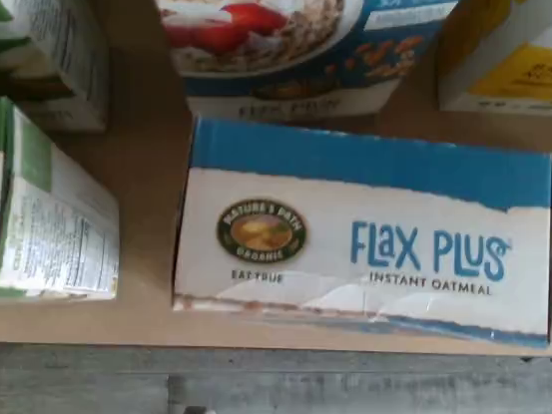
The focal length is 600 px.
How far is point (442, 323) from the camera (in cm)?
19.4
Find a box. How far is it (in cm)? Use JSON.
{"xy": [307, 224], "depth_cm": 19.7}
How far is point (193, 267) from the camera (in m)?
0.195
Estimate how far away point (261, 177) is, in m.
0.201
